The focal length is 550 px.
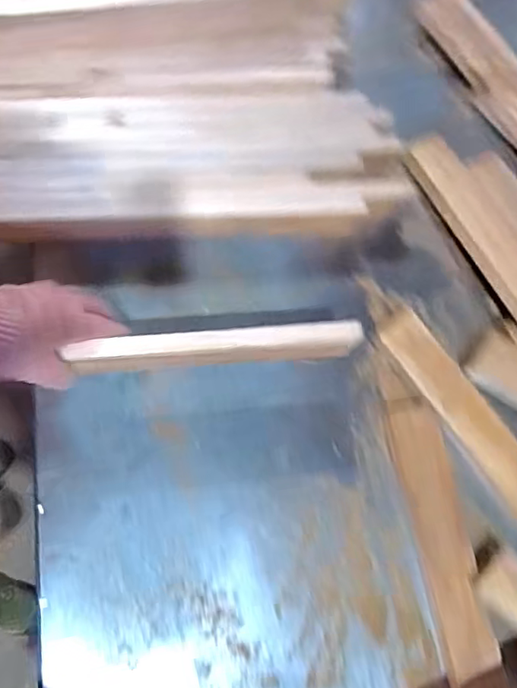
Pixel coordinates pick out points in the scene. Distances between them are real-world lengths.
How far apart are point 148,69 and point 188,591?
1.907 feet

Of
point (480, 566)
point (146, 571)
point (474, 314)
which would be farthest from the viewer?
point (474, 314)

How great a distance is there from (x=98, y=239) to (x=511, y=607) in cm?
57.3

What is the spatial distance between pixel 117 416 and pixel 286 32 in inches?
19.38

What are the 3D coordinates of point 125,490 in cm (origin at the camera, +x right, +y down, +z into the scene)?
(-15.3, 16.2, 56.9)

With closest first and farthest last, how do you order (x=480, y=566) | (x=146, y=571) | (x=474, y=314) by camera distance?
1. (x=146, y=571)
2. (x=480, y=566)
3. (x=474, y=314)

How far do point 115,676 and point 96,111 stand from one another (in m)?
0.605

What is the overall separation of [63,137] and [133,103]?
8.9 cm

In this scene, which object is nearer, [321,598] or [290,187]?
[321,598]

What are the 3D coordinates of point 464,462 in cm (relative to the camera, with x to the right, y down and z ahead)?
(19.9, 13.3, 63.9)

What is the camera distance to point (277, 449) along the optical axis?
61.6cm

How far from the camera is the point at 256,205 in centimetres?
63.7

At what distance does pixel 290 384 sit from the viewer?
2.050ft

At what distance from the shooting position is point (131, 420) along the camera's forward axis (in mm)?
584

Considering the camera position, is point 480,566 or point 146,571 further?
point 480,566

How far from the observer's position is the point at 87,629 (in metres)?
0.510

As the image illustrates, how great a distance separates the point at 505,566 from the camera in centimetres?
60.3

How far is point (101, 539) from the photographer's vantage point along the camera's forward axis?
21.54 inches

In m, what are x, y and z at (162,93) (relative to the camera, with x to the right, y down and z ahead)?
(-0.125, -0.280, 0.649)

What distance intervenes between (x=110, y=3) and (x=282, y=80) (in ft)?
0.695

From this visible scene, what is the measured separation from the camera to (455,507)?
622mm

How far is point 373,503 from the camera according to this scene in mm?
607
